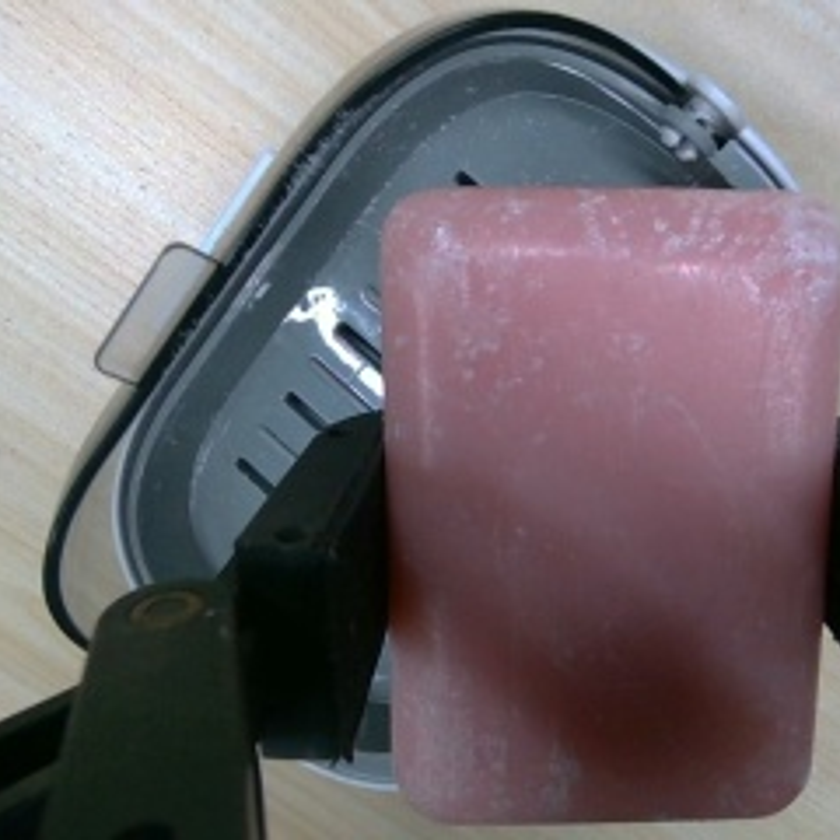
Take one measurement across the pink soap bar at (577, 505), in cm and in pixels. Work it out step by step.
Actual size ≈ 4.9 cm
Edge pixels: (390, 505), (827, 505)
Size in the image = 827 - 390 = 437 px
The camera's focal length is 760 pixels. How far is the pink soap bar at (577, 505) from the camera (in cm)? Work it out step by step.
Distance = focal length * actual size / size in the image = 760 * 4.9 / 437 = 8.5 cm
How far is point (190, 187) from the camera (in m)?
0.153
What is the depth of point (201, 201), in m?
0.154
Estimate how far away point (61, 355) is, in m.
0.162
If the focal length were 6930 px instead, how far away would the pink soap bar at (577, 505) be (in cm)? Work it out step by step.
Distance = focal length * actual size / size in the image = 6930 * 4.9 / 437 = 77.7 cm
